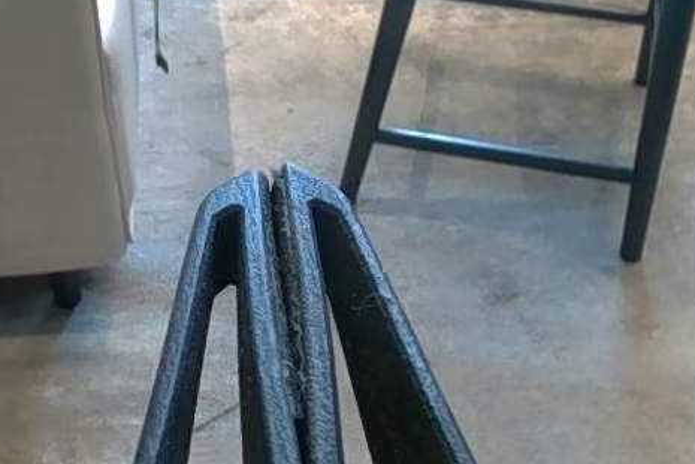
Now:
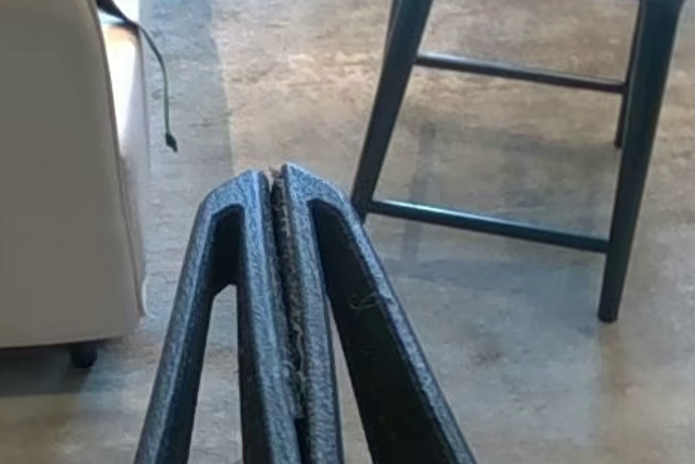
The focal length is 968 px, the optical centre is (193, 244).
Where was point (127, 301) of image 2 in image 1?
[113, 225]
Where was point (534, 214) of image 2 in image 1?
[550, 151]
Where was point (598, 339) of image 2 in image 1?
[621, 279]
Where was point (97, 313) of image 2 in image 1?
[80, 239]
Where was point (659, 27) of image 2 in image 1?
out of view
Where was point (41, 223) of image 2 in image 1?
[16, 129]
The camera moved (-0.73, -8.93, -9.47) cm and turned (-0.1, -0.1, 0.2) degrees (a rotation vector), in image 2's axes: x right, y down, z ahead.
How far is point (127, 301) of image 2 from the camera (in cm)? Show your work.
Match in image 1: (113, 225)
Lens distortion: small
With the camera's turn undone = (113, 225) rotated by (0.1, 0.1, -0.2) degrees = (115, 224)
Parallax in y = 224 - 301 = -77 px
Pixels from centre = 224 - 244 = -20 px
Depth = (focal length * move down - pixels from centre * move ahead) / parallax = (968 * (-8.93) - (-20) * (-9.47)) / (-77) = (-8644.24 - 189.4) / (-77) = -8833.64 / (-77) = 114.7 cm
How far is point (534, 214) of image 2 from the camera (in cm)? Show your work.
Match in image 1: (550, 151)
Lens distortion: small
With the camera's turn undone = (550, 151) rotated by (0.1, 0.1, -0.2) degrees = (552, 148)
Parallax in y = 148 - 214 = -66 px
Pixels from centre = 148 - 244 = -96 px
Depth = (focal length * move down - pixels from centre * move ahead) / parallax = (968 * (-8.93) - (-96) * (-9.47)) / (-66) = (-8644.24 - 909.12) / (-66) = -9553.36 / (-66) = 144.7 cm
